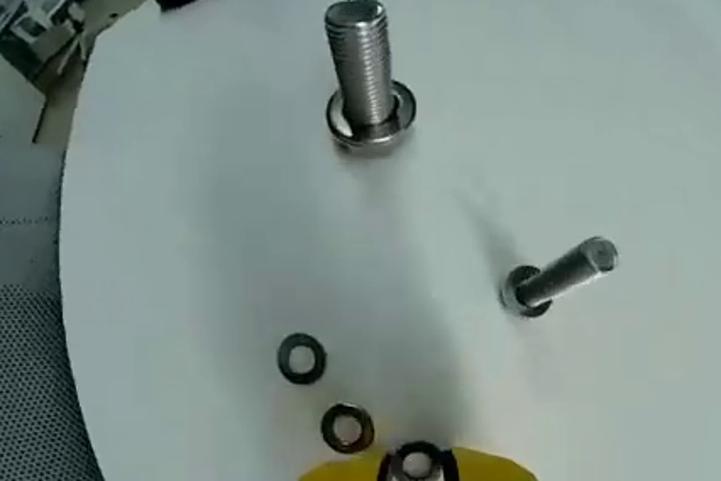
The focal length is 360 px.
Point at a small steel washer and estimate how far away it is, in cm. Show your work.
Pixel: (297, 341)
Edges: (302, 334), (302, 383)
Span in the image = 383 - 334 = 49 px
True span ≈ 1.9 cm
Distance = focal length · true span / span in the image = 360 · 1.9 / 49 = 14.0 cm
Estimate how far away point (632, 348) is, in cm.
12.8
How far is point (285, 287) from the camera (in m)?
0.135
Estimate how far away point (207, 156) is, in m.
0.146
